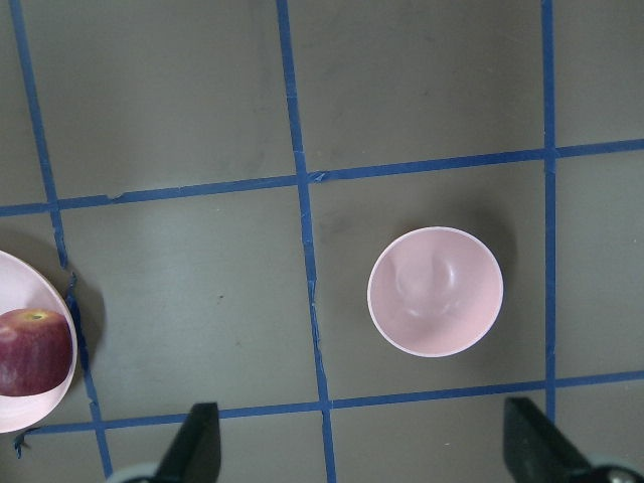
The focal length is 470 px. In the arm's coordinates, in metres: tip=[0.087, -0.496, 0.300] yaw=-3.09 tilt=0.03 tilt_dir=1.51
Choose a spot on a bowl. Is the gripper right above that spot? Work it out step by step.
Bowl: pixel (435, 291)
Spot straight below the gripper: (339, 260)
Error right in the image ~ 0.093 m
Error up in the image ~ -0.032 m
Image right, in the arm's axes = (cos(yaw), sin(yaw)) = (cos(-3.09), sin(-3.09)) = (-0.999, -0.052)
Image up, in the arm's axes = (-sin(yaw), cos(yaw)) = (0.052, -0.999)
Move = error right * image right + error up * image up = 0.093 * (-0.999, -0.052) + (-0.032) * (0.052, -0.999) = (-0.095, 0.027) m
Goal = tip + move = (0.087, -0.496) + (-0.095, 0.027) = (-0.008, -0.469) m
Distance to move = sqrt((-0.095)**2 + 0.027**2) = 0.099 m
Lined up (within 0.02 m)? 0.099 >= 0.02, so no
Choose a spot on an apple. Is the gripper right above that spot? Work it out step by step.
Apple: pixel (36, 349)
Spot straight below the gripper: (339, 260)
Error right in the image ~ -0.270 m
Error up in the image ~ -0.064 m
Image right, in the arm's axes = (cos(yaw), sin(yaw)) = (cos(-3.09), sin(-3.09)) = (-0.999, -0.052)
Image up, in the arm's axes = (-sin(yaw), cos(yaw)) = (0.052, -0.999)
Move = error right * image right + error up * image up = -0.270 * (-0.999, -0.052) + (-0.064) * (0.052, -0.999) = (0.266, 0.078) m
Goal = tip + move = (0.087, -0.496) + (0.266, 0.078) = (0.353, -0.418) m
Distance to move = sqrt(0.266**2 + 0.078**2) = 0.277 m
Lined up (within 0.02 m)? 0.277 >= 0.02, so no
